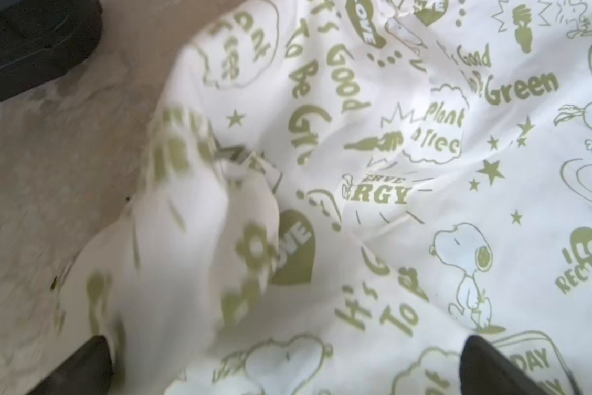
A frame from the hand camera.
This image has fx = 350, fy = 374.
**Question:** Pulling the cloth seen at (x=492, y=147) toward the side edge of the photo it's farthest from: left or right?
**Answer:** Left

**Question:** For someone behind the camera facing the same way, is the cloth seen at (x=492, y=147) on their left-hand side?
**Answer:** No

